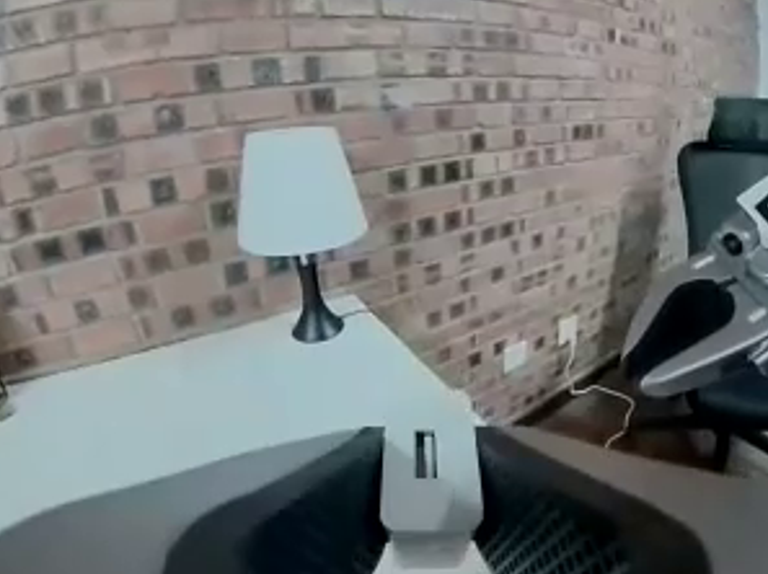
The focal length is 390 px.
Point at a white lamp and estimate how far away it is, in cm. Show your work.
Position in the image: (298, 210)
Edges: (239, 235), (360, 235)
Apparent size = 360 − 239 = 121 px
True size ≈ 17.9 cm
Depth = focal length × true size ÷ apparent size = 390 × 17.9 ÷ 121 = 57.7 cm
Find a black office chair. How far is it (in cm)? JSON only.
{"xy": [709, 182], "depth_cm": 101.5}
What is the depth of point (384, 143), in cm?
75.9
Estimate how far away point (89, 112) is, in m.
0.480
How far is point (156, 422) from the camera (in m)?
0.451
